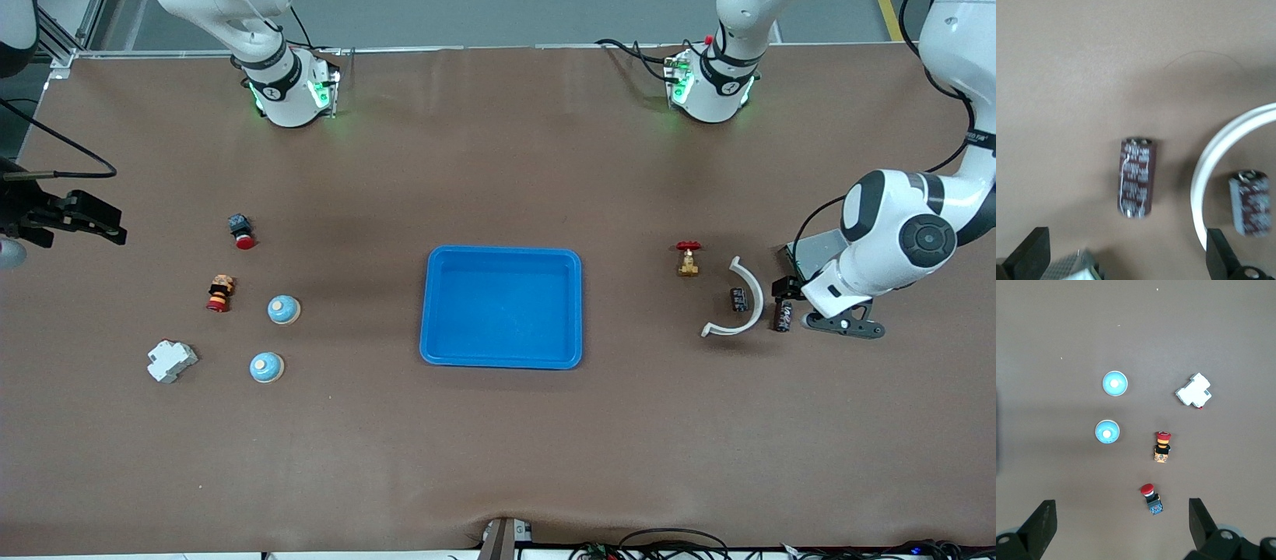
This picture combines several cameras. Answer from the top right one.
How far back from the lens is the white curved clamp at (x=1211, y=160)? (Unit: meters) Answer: 0.204
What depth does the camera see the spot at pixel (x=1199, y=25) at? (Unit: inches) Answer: 8.1
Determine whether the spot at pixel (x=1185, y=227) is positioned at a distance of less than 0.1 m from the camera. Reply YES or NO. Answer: NO.
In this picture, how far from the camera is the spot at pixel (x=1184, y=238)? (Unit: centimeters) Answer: 24.8
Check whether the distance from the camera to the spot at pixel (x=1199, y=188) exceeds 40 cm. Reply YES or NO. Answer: NO.
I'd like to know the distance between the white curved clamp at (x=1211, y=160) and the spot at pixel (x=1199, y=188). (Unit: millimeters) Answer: 24
